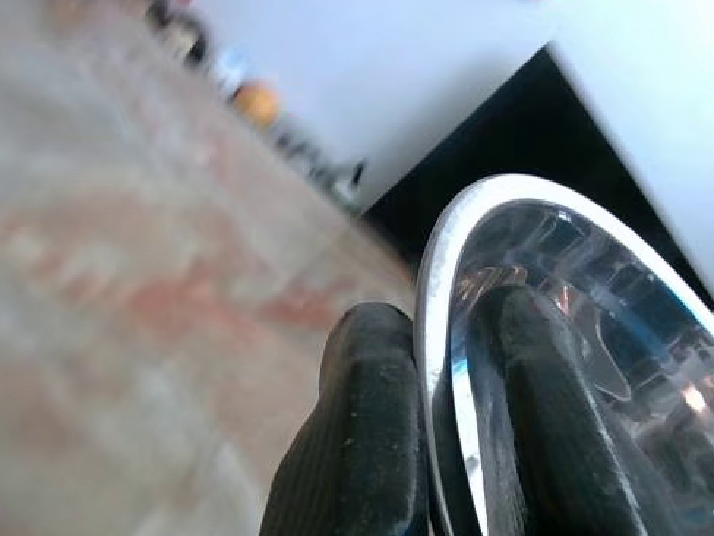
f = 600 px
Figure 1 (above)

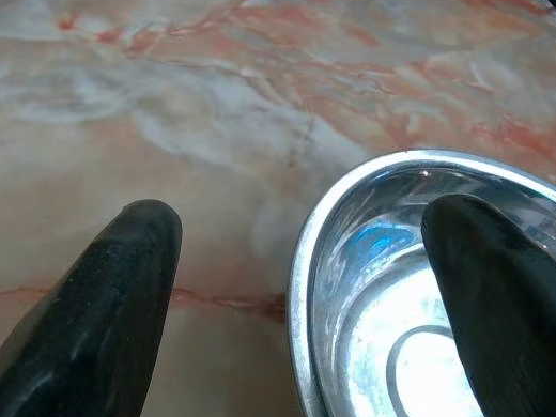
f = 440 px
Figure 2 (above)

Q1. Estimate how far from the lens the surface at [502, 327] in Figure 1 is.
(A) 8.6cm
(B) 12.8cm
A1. A

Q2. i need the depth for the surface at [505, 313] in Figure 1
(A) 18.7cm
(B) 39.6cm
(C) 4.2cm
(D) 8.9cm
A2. D

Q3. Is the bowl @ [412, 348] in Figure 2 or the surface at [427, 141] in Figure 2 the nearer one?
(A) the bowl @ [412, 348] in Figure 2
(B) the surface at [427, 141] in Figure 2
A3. A

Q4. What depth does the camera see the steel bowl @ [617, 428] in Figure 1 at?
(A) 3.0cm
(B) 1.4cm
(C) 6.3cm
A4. C

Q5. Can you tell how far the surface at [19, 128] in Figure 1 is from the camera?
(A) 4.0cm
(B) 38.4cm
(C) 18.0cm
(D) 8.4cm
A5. B

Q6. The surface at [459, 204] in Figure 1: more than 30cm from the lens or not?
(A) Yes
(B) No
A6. B

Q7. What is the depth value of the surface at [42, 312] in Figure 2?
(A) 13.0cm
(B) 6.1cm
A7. B

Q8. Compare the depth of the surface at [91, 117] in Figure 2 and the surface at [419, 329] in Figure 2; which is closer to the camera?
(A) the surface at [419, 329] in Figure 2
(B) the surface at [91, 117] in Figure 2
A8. A

